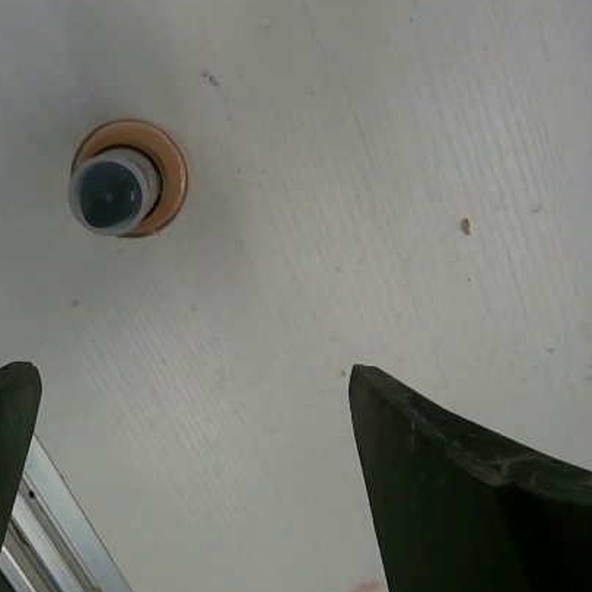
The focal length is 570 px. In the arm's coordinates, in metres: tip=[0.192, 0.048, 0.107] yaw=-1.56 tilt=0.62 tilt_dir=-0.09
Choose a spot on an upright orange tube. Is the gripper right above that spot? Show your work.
Upright orange tube: pixel (127, 178)
Going straight down, the gripper lands at: (184, 293)
Offset right in the picture ≈ -0.014 m
Offset up in the picture ≈ 0.051 m
Picture right, in the arm's axes = (cos(yaw), sin(yaw)) = (cos(-1.56), sin(-1.56)) = (0.011, -1.000)
Picture up, in the arm's axes = (-sin(yaw), cos(yaw)) = (1.000, 0.011)
Move = offset right · picture right + offset up · picture up = -0.014 · (0.011, -1.000) + 0.051 · (1.000, 0.011) = (0.051, 0.015) m
Target = tip + move = (0.192, 0.048) + (0.051, 0.015) = (0.243, 0.063) m
Length of the move = √(0.051² + 0.015²) = 0.053 m
Lined up (within 0.02 m)? 0.053 ≥ 0.02, so no
